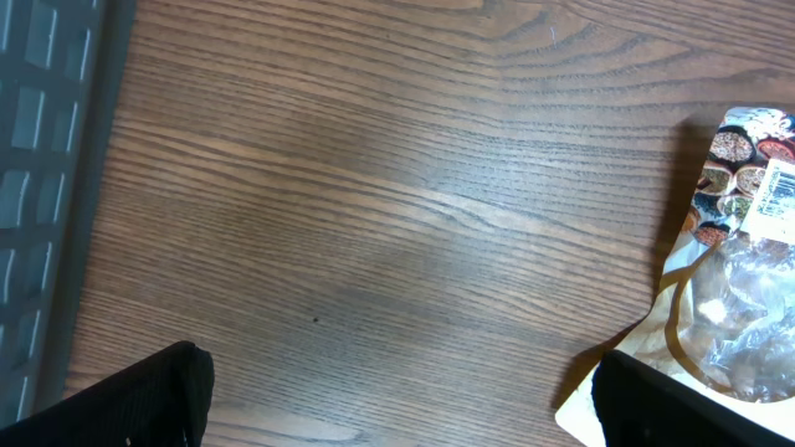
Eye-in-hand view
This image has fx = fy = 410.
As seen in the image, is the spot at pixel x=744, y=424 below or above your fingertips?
below
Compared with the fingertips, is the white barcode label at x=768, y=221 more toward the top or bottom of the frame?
top
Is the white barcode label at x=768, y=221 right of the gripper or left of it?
right
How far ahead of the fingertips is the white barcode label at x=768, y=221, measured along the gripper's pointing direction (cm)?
11.4 cm
